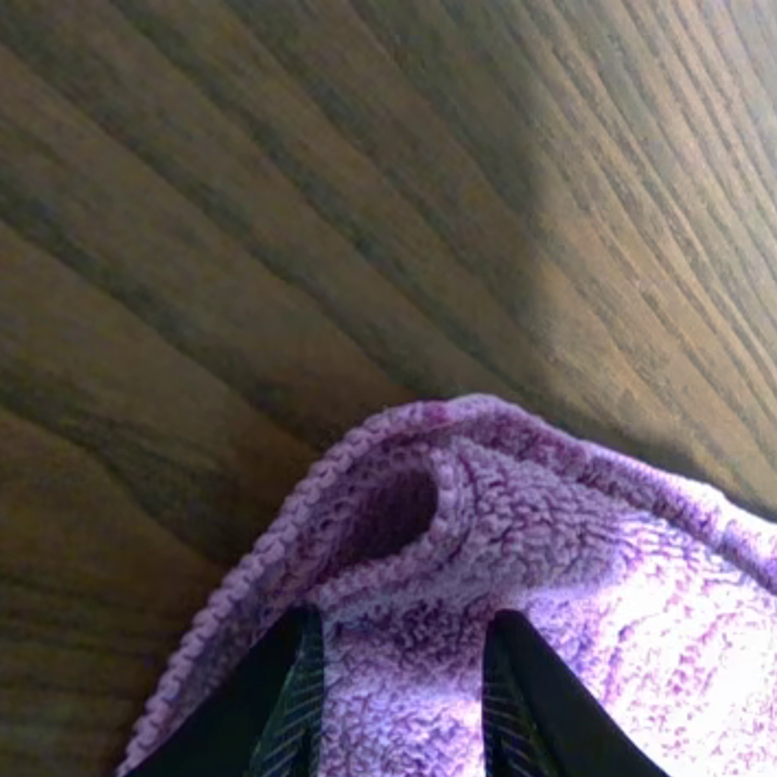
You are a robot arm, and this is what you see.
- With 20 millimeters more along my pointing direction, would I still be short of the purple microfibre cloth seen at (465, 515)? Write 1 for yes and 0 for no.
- 0
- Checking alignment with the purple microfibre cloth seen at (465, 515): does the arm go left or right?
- right
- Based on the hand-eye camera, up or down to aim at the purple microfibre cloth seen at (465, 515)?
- up
